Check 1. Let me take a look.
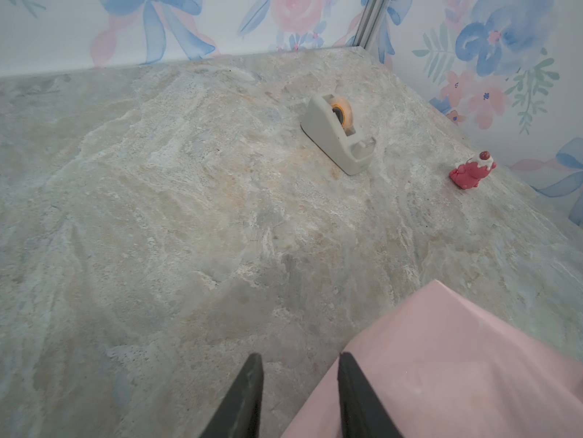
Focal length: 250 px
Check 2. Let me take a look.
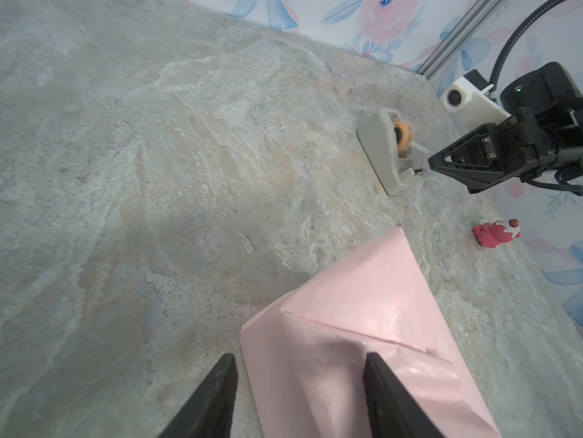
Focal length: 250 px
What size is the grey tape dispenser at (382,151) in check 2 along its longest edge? It measures roughly 12.2 cm.
